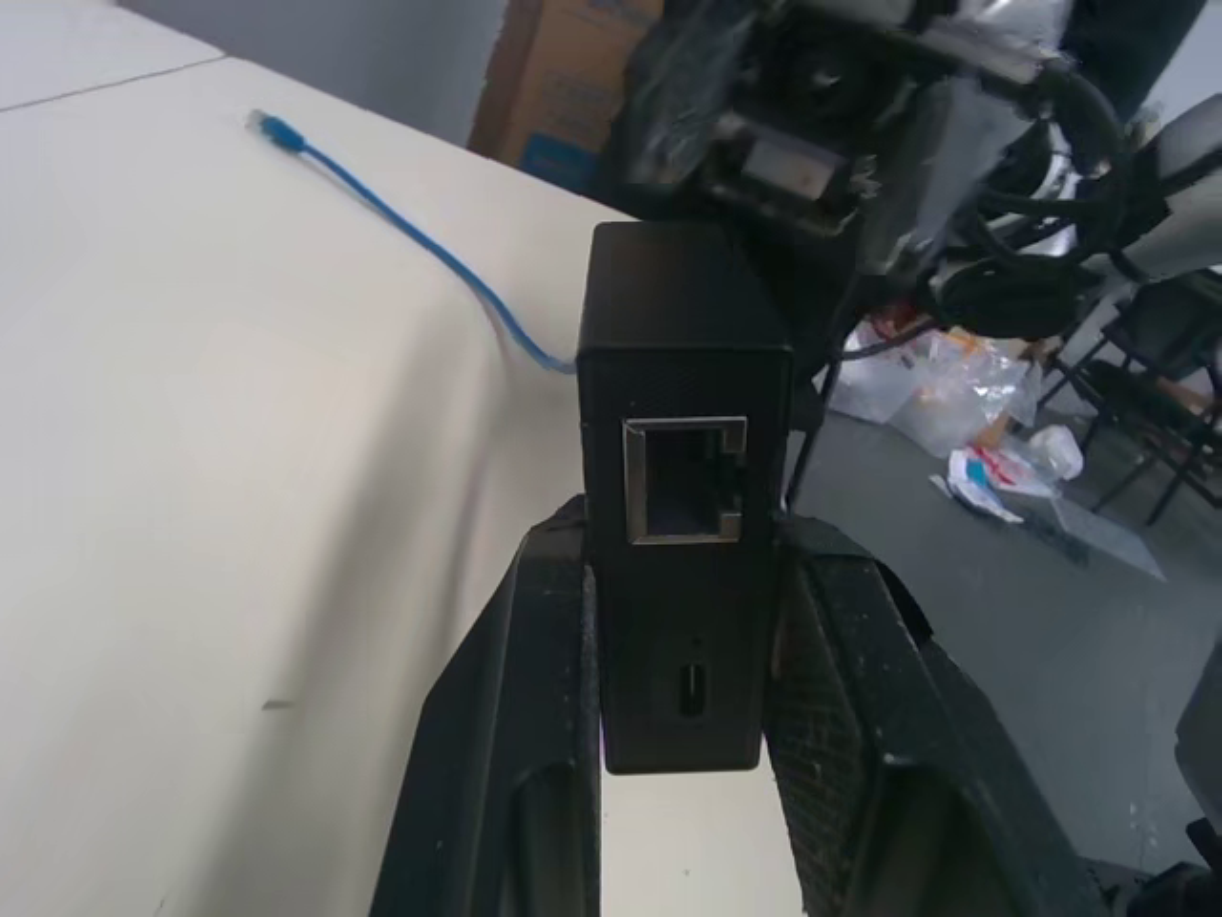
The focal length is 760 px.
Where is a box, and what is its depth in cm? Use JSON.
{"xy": [678, 365], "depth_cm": 7.6}
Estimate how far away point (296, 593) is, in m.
0.202
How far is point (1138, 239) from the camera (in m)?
0.252
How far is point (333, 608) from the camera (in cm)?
20.3
